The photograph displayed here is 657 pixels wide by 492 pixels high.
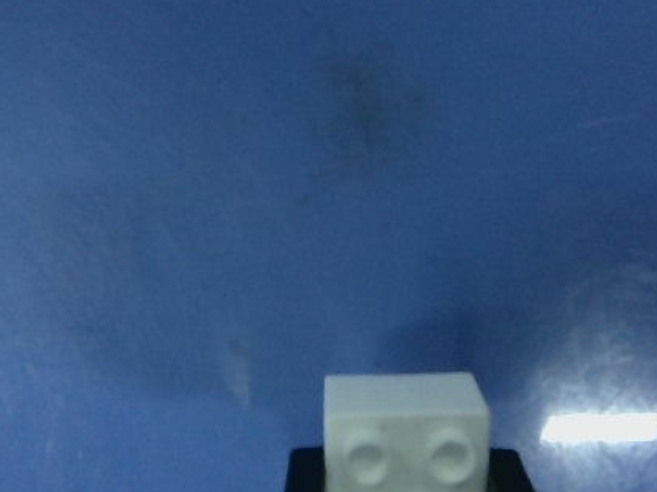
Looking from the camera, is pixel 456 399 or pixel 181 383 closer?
pixel 456 399

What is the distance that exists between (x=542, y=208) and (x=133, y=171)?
0.090 m

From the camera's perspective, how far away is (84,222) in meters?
0.165

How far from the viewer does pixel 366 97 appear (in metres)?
0.158

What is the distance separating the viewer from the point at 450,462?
0.477 feet

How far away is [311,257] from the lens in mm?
164

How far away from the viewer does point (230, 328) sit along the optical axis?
0.168m

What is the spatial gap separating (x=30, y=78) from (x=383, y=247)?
0.085m

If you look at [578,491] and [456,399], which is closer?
[456,399]

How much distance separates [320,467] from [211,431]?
0.035 m

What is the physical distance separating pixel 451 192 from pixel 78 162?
0.083 m

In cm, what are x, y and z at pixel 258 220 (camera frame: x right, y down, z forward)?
(-1.5, -0.6, 16.3)

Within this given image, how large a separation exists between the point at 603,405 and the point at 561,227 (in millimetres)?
43

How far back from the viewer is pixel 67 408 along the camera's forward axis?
0.173 m

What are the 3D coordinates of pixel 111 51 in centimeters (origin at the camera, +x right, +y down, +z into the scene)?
(-4.7, -4.2, 15.9)

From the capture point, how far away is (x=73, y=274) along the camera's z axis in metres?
0.168

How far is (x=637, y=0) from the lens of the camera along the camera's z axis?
15.1 cm

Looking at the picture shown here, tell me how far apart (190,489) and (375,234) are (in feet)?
0.243

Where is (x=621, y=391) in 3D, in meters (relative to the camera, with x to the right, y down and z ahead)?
(0.067, 0.033, 0.165)

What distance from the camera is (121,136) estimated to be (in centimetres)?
16.2
